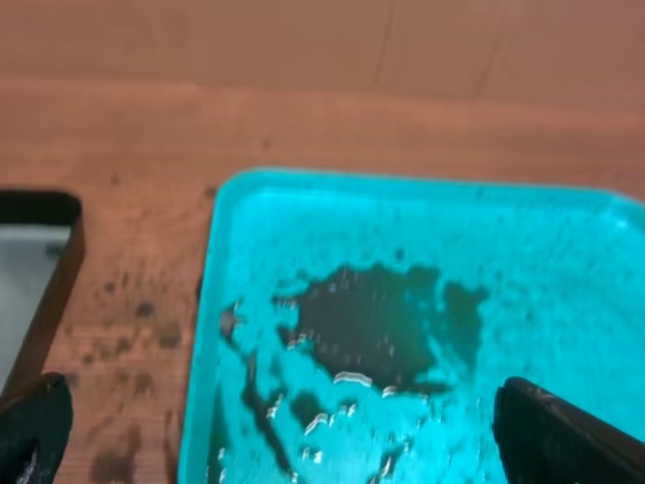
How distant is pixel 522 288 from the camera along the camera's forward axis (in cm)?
35.4

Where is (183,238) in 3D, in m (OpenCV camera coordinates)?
(-0.112, -0.003, 0.343)

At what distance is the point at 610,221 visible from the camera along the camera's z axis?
17.26 inches

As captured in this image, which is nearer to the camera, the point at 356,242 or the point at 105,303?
the point at 105,303

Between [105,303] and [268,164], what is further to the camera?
[268,164]

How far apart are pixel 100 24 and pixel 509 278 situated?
1.674 feet

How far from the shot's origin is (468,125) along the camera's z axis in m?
0.552

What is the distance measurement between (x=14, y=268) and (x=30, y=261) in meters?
0.011

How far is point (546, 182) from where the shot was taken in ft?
1.574

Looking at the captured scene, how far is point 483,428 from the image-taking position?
0.868 ft

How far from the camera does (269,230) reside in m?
0.358

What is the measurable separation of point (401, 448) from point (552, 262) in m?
0.221

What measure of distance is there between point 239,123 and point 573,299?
0.360m

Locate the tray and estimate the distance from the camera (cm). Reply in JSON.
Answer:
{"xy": [551, 270], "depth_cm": 37.4}

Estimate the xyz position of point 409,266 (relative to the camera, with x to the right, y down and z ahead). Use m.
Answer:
(0.067, 0.020, 0.352)

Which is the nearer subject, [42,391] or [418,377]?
[42,391]

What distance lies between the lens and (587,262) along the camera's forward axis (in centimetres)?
38.8

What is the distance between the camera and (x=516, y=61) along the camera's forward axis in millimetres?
581
